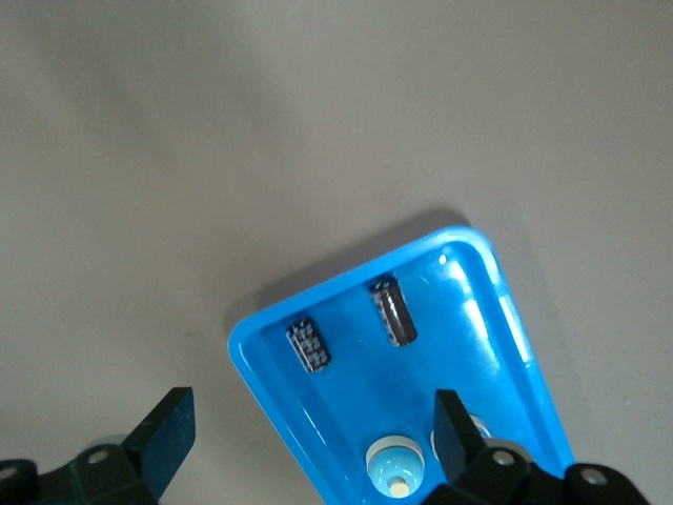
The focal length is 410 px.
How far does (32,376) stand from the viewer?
0.434 m

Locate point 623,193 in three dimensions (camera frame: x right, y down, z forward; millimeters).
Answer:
(260, -59, 371)

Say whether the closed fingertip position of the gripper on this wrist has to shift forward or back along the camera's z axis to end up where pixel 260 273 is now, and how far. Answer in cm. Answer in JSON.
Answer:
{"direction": "forward", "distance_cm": 23.3}

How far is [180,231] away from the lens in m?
0.385

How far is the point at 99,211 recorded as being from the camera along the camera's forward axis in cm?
37.9

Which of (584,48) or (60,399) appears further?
(60,399)

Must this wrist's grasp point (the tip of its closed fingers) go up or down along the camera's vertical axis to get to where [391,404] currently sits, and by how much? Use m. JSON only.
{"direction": "down", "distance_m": 0.097}

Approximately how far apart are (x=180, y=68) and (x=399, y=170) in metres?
0.206

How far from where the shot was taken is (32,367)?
0.431m

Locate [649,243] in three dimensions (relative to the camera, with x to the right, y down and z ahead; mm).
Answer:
(296, -13, 386)

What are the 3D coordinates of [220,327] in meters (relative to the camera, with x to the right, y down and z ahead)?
(-0.122, 0.072, 0.415)

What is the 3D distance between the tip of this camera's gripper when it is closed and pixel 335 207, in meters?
0.238

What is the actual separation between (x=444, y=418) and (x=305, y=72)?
0.300 meters

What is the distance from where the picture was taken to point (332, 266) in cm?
39.4

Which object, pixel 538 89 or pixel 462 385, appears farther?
pixel 462 385

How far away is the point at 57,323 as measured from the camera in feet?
1.360

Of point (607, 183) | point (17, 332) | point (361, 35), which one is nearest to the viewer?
point (361, 35)

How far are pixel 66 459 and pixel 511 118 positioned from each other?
595 mm

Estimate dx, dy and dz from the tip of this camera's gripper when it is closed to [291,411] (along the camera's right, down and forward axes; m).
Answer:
(-0.040, 0.099, 0.258)

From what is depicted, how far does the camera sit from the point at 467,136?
0.357m

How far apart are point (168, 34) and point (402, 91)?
19.9 centimetres

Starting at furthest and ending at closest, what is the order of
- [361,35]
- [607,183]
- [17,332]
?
[17,332] > [607,183] > [361,35]

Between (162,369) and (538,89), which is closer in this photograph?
(538,89)

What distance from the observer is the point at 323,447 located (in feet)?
1.457

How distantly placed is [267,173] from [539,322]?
1.008ft

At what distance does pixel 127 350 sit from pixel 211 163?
0.219m

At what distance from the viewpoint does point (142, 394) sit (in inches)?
17.31
